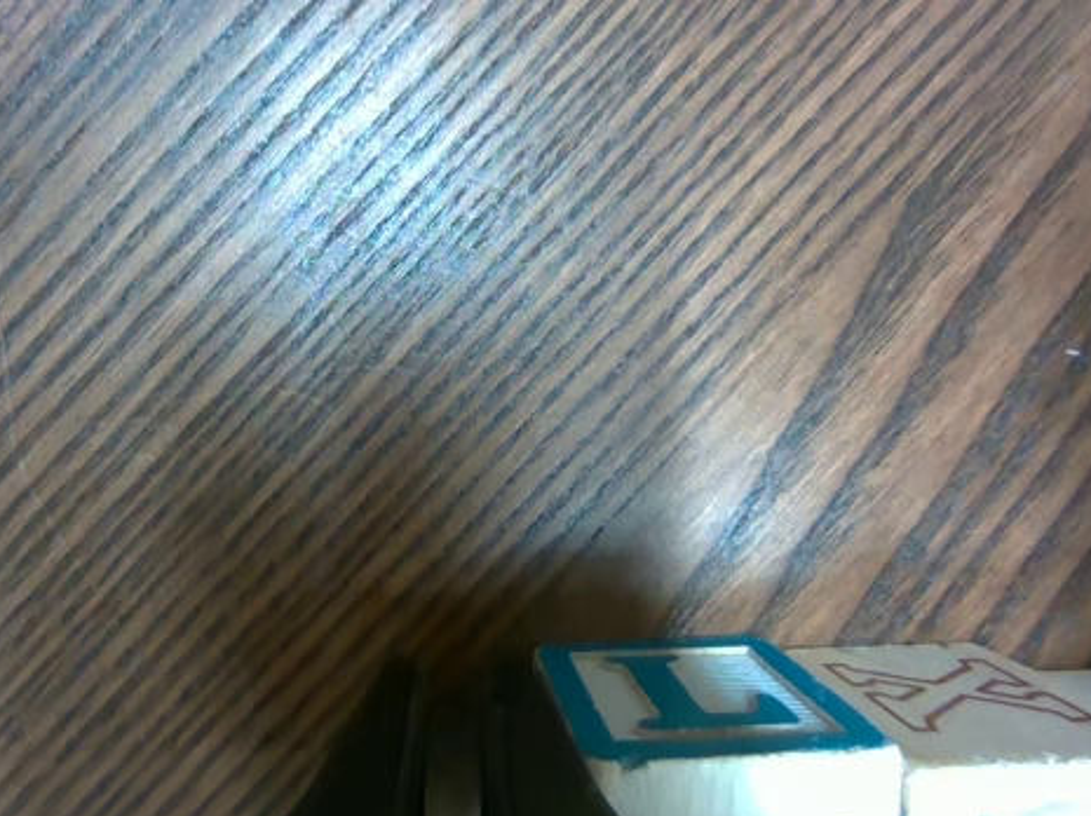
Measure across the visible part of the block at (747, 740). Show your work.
Physical size ≈ 3.0 cm
Opposite edges: (576, 740), (890, 740)
Size in the image = 890 − 576 = 314 px
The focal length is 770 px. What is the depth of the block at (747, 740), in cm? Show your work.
Depth = focal length × physical size ÷ size in the image = 770 × 3.0 ÷ 314 = 7.4 cm
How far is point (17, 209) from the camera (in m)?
0.09
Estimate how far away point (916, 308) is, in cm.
9.6
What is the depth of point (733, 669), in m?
0.09
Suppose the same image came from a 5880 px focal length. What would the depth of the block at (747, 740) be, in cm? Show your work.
Depth = focal length × physical size ÷ size in the image = 5880 × 3.0 ÷ 314 = 56.2 cm
